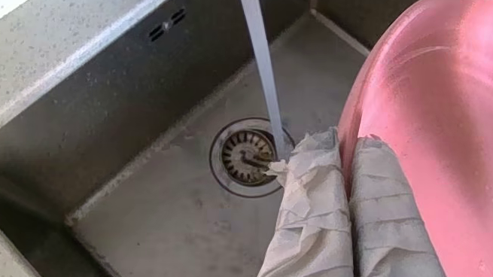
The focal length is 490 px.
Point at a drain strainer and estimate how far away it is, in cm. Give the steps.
Location: (242, 148)
Opposite edges: (210, 163), (276, 154)
Size in pixels = √((276 - 210)² + (163 - 154)²) = 67 px
Actual size ≈ 8.5 cm
Depth = focal length × actual size / size in pixels = 490 × 8.5 / 67 = 62.2 cm
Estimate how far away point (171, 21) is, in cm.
51.0
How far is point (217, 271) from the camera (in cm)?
55.6
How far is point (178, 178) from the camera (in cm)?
60.2
